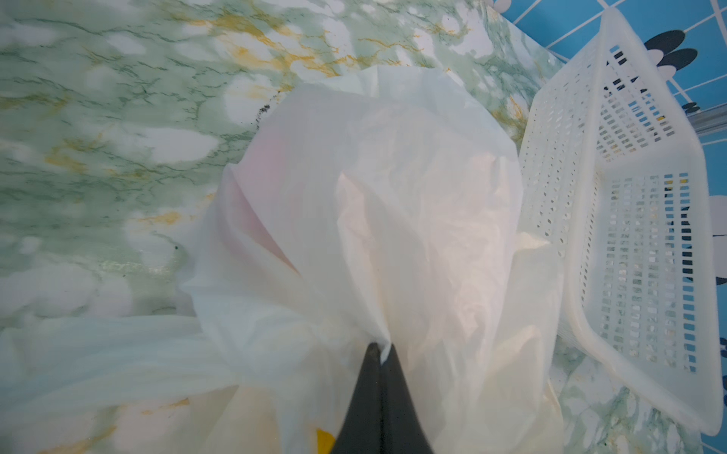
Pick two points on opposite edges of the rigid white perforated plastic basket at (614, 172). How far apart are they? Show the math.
Actual span ≈ 30.3 cm
Edges: (600, 30), (629, 387)
Apparent span = √((629 - 600)² + (387 - 30)²) = 358 px
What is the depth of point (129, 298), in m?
0.145
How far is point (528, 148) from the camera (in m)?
0.308
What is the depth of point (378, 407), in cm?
6.3
